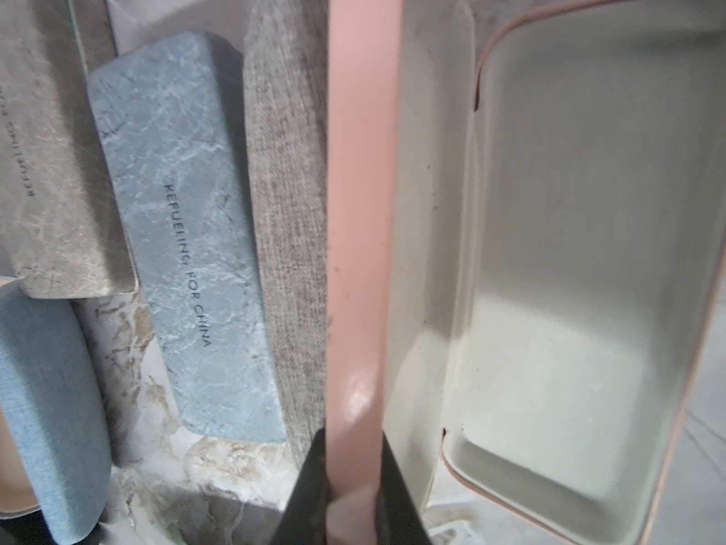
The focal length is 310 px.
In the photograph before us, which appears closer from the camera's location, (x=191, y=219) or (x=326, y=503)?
(x=326, y=503)

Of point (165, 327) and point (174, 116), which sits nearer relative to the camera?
point (174, 116)

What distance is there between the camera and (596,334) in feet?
0.400

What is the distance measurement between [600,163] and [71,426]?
0.959 ft

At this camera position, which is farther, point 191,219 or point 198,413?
point 198,413

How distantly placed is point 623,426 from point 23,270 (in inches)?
11.56

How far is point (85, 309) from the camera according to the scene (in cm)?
20.0

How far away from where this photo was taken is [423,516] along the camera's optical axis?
0.554ft

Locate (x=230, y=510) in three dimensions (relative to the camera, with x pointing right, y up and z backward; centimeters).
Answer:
(-9.3, -15.5, -21.1)

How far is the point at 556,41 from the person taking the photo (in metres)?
0.103

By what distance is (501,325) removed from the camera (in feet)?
0.419

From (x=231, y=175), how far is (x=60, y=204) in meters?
0.101

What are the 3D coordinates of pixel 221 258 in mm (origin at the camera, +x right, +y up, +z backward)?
(-57, 5, -121)

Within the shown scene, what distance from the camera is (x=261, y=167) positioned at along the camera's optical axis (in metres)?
0.082

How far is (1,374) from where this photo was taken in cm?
14.7

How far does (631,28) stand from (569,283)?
0.255 ft

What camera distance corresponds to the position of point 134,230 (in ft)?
0.429

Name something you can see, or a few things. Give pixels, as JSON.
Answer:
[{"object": "grey case", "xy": [286, 236]}]
